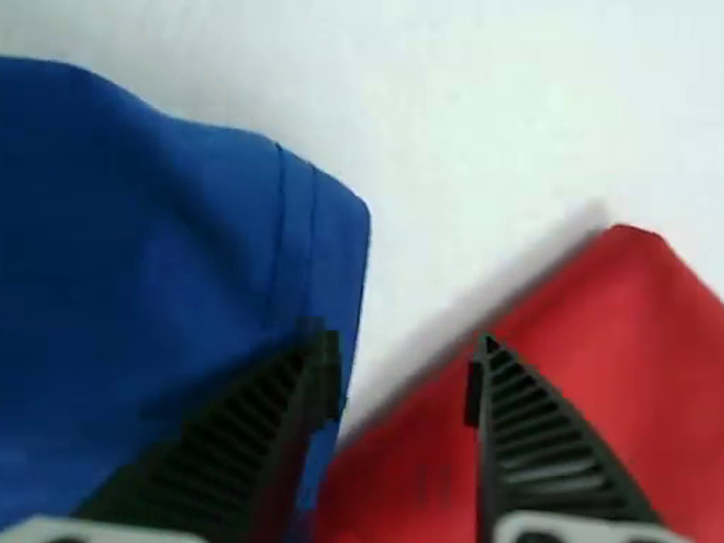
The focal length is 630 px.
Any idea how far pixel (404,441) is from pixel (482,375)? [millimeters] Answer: 42 mm
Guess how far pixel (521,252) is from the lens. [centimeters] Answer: 17.3 cm
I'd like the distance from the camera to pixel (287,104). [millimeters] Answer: 155 mm
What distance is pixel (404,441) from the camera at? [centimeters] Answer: 15.7 cm
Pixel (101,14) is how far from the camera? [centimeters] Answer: 14.4 cm
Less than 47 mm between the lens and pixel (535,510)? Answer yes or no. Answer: No
